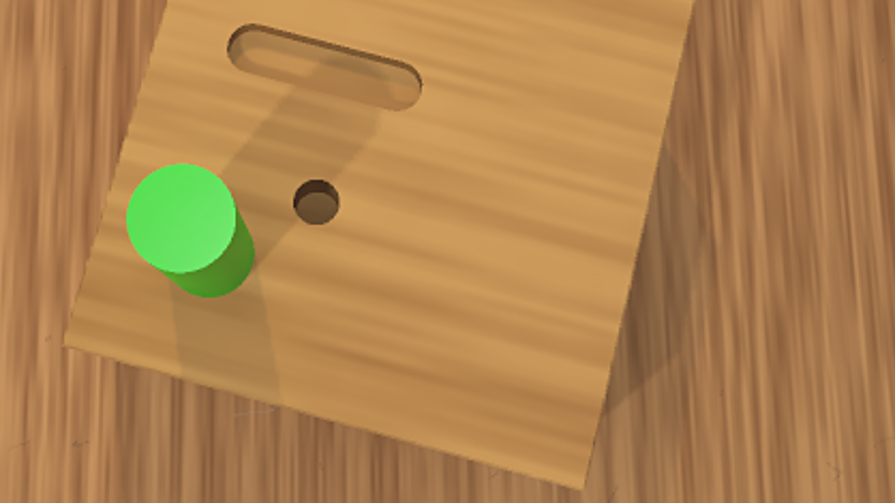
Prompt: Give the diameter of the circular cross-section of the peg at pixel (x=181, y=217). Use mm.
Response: 17mm

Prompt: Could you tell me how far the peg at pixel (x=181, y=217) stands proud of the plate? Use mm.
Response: 49mm

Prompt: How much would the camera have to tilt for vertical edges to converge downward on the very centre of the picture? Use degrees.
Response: 8 degrees

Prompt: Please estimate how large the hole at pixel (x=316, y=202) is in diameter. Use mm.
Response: 9mm

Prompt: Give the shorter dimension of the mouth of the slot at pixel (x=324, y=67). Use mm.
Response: 10mm

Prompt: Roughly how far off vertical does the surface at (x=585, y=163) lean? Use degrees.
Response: 90 degrees

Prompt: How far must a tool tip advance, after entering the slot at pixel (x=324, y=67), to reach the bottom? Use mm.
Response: 5mm

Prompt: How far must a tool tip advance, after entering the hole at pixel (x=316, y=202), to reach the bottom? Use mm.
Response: 16mm

